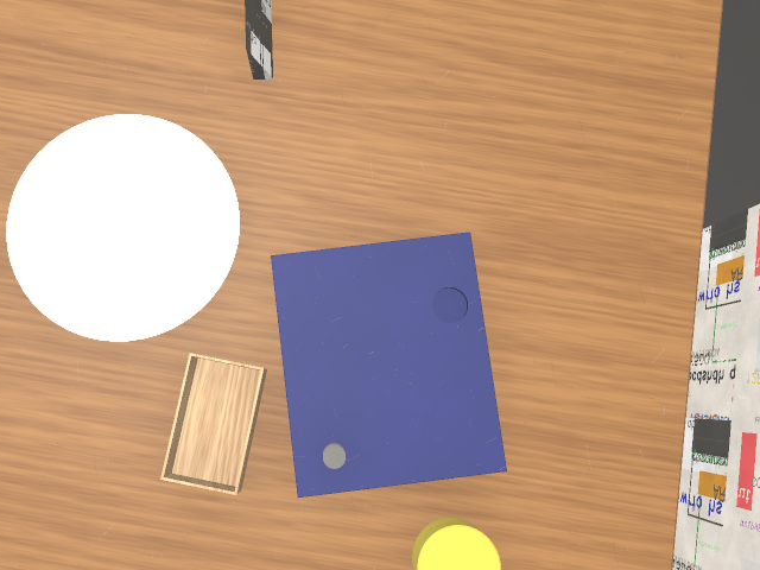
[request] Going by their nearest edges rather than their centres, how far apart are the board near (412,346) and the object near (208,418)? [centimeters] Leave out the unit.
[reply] 1.2
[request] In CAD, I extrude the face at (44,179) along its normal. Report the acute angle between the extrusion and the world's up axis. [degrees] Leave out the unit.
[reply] 35
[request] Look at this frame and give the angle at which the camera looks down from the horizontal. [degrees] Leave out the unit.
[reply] 81
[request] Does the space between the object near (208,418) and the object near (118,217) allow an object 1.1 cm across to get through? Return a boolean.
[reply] true
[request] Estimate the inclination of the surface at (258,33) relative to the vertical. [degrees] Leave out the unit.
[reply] 17
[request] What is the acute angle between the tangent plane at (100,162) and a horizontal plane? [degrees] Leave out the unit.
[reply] 1
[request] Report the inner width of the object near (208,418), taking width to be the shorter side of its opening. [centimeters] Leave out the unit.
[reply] 4.6
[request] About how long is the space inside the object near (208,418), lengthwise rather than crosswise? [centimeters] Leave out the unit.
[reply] 7.8
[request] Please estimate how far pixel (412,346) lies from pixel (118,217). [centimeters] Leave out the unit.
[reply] 22.2
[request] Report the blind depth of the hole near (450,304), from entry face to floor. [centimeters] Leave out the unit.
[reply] 0.5
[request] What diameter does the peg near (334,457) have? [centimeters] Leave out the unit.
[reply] 1.4
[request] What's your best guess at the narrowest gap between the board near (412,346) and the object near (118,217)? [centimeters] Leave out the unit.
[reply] 2.4
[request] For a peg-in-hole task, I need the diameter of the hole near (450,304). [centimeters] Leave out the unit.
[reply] 2.4
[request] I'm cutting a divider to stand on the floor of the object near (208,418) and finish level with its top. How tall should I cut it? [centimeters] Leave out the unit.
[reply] 2.5
